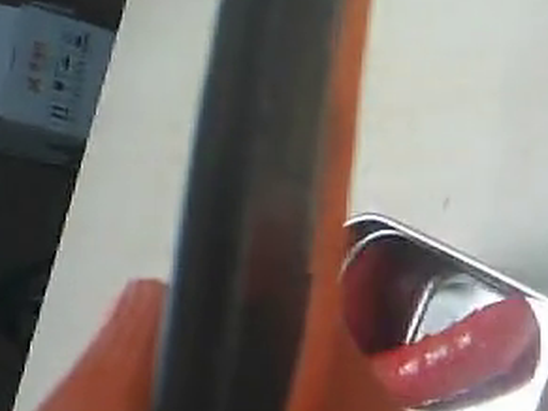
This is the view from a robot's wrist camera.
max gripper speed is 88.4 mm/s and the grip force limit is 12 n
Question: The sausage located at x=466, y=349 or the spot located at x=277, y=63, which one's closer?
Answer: spot located at x=277, y=63

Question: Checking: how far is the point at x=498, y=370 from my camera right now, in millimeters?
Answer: 420

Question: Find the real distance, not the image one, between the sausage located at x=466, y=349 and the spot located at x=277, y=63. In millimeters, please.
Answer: 370

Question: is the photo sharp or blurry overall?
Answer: pretty blurry

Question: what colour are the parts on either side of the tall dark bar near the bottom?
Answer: they're orange.

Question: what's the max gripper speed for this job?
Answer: 88.4 mm/s

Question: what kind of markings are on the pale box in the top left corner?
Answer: reddish and dark printed symbols

